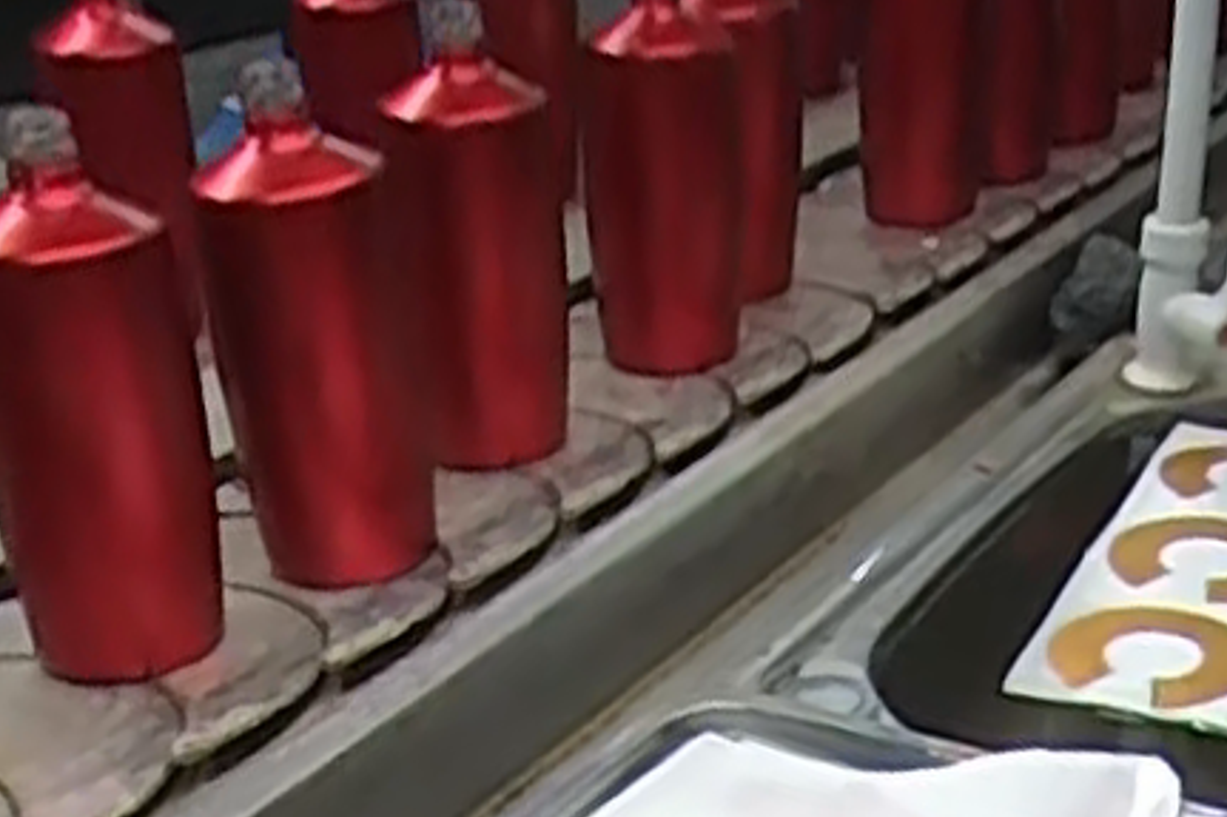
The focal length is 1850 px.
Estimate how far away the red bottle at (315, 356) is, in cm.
77.5
